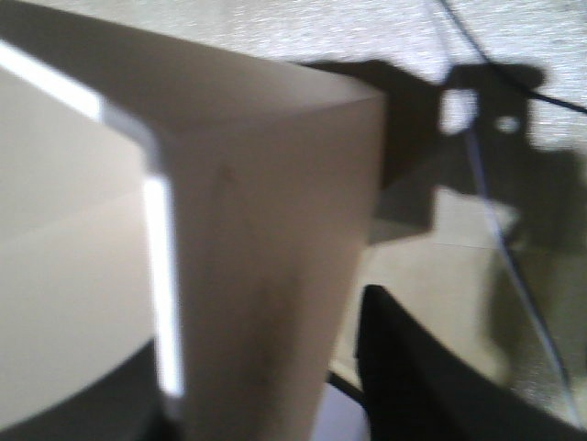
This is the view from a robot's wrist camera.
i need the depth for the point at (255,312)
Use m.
0.094 meters.
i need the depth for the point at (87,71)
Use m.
0.082 meters.
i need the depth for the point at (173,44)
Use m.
0.141 meters.
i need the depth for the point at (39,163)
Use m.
0.351 meters.
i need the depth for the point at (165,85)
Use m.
0.087 meters.
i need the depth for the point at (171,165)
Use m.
0.061 meters.
